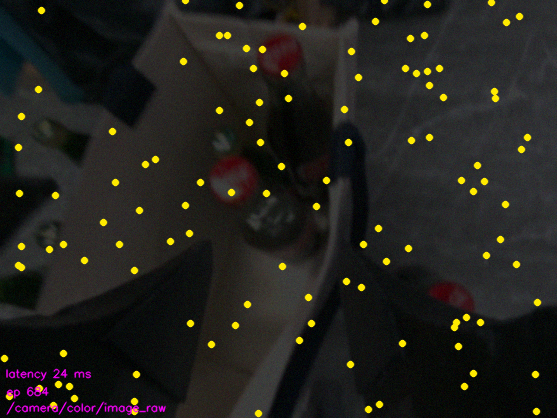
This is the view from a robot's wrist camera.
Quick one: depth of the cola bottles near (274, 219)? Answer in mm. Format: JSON {"value_mm": 252}
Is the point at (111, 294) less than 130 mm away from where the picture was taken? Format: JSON {"value": true}
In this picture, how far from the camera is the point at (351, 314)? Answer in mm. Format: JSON {"value_mm": 115}
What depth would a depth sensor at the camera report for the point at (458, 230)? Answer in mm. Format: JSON {"value_mm": 429}
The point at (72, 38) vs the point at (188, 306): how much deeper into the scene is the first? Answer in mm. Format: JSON {"value_mm": 231}
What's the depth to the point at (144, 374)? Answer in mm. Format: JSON {"value_mm": 80}
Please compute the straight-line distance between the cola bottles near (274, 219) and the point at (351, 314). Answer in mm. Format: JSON {"value_mm": 143}
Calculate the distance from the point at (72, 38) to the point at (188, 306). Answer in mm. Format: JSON {"value_mm": 360}
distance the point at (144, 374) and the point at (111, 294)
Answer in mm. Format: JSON {"value_mm": 22}
